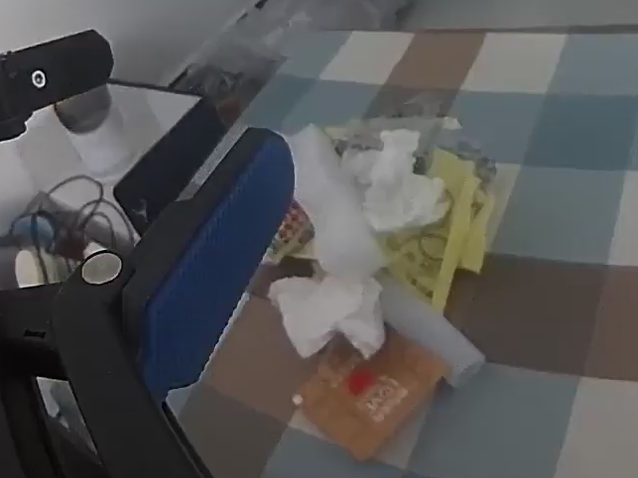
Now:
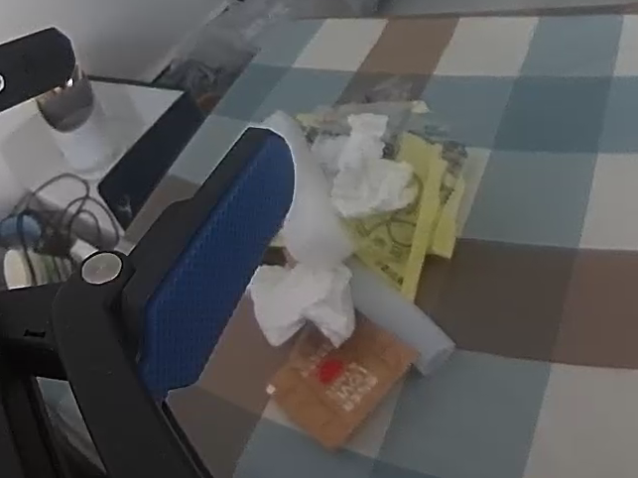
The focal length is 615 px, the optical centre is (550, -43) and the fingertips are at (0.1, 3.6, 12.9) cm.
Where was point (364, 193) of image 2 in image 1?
[397, 208]
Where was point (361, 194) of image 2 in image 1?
[394, 209]
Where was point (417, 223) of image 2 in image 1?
[448, 238]
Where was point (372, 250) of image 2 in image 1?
[403, 264]
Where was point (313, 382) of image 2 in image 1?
[342, 393]
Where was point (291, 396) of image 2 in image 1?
[320, 407]
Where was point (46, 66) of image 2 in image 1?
[84, 66]
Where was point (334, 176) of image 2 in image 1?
[366, 189]
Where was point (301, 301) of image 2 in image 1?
[332, 314]
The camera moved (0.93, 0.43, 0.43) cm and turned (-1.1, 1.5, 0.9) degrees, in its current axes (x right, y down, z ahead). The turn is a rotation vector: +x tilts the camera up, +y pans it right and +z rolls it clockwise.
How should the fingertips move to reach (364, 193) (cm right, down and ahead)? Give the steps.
Same point in image 1: (397, 208)
Lens distortion: too large to triangulate
Depth ~ 26.8 cm
Right of the camera ~ -8.9 cm
Down from the camera ~ 11.3 cm
Offset = (right, down, depth) - fingertips = (-8.9, 11.3, 26.8) - (0.1, 3.6, 12.9) = (-9.0, 7.7, 13.9) cm
Is that point where the fingertips would close? no
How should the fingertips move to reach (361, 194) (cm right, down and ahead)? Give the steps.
Same point in image 1: (394, 209)
Lens distortion: too large to triangulate
Depth ~ 26.7 cm
Right of the camera ~ -9.0 cm
Down from the camera ~ 11.3 cm
Offset = (right, down, depth) - fingertips = (-9.0, 11.3, 26.7) - (0.1, 3.6, 12.9) = (-9.1, 7.7, 13.8) cm
Is that point where the fingertips would close? no
